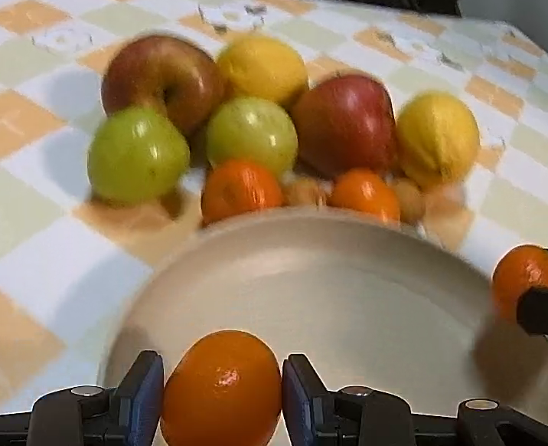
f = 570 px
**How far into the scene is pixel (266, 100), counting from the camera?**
318 mm

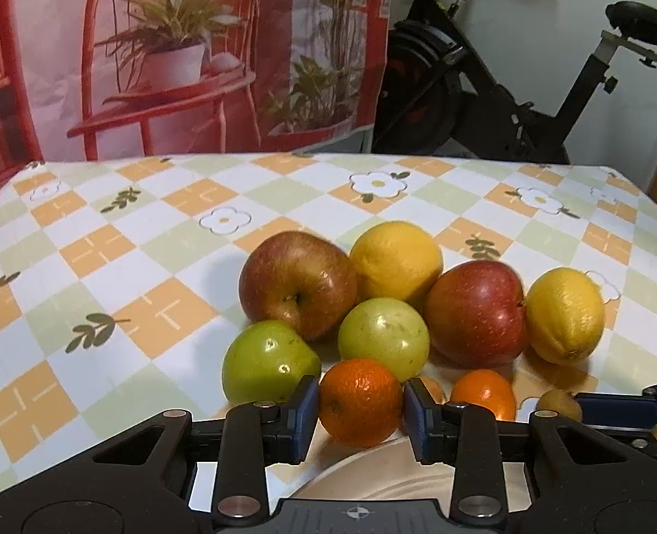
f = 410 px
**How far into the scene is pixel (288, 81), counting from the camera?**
983 mm

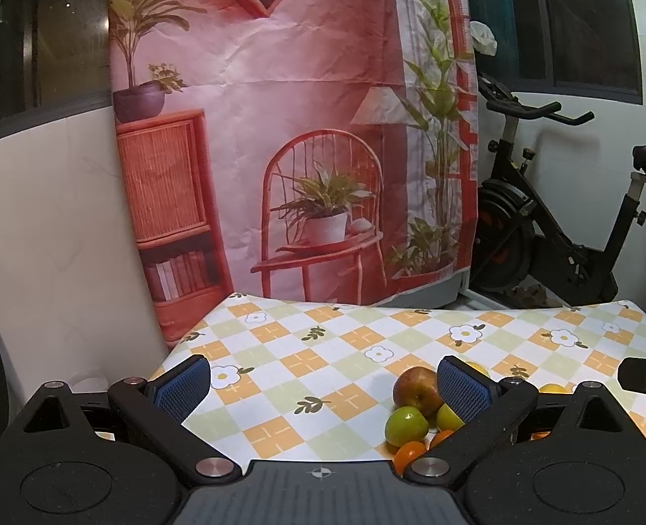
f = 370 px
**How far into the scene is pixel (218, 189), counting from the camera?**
869 mm

